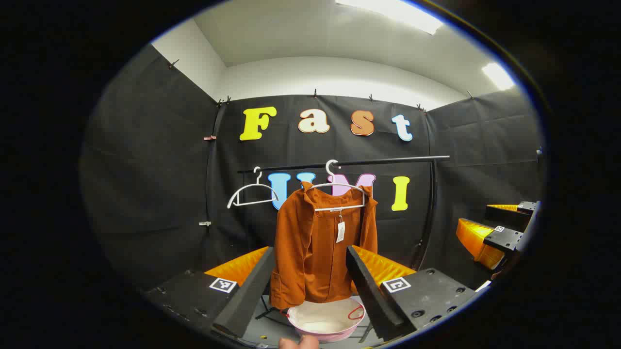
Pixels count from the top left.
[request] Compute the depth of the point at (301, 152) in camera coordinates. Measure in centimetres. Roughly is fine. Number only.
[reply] 114
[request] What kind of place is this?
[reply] A small area enclosed by black panels
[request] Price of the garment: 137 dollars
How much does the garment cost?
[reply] The garment costs 137 dollars.
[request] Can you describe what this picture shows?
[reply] A fisheye view shows a rust-orange garment on a white hanger between two gripper fingers, with an empty hanger on a rail, a basin below and colourful letters on a black backdrop.
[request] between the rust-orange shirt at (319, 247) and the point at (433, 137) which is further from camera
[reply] point at (433, 137)
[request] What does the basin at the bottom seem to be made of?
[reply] It looks like it is made of plastic.
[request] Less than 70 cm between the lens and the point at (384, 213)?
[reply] nope
